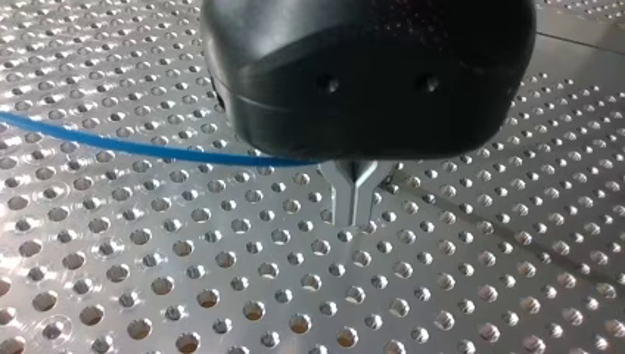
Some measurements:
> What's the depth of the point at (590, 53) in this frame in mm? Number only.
380
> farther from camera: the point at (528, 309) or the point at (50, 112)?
point at (50, 112)
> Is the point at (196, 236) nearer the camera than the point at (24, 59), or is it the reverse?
point at (196, 236)
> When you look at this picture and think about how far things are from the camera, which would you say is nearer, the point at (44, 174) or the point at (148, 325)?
point at (148, 325)
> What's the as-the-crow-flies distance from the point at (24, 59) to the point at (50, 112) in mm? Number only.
55
